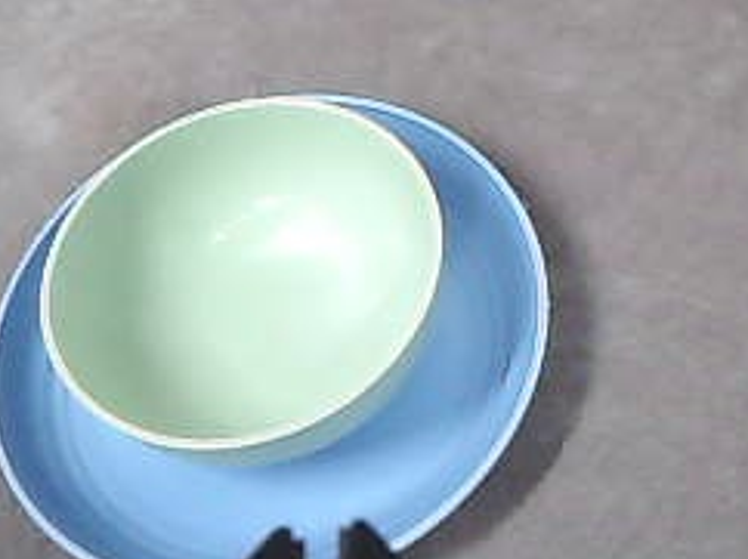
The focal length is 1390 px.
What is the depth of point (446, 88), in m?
0.55
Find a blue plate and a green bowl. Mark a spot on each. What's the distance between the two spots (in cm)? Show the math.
Blue plate: at (162, 520), depth ≈ 46.4 cm
Green bowl: at (239, 276), depth ≈ 50.2 cm
Difference in the image plane ≈ 8.4 cm
Depth difference = 50.2 − 46.4 = 3.8 cm
Total distance = √(difference in the image plane² + depth difference²) = √(8.4² + 3.8²) = 9.2 cm
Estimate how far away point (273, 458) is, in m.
0.44
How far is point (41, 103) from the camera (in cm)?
59.1
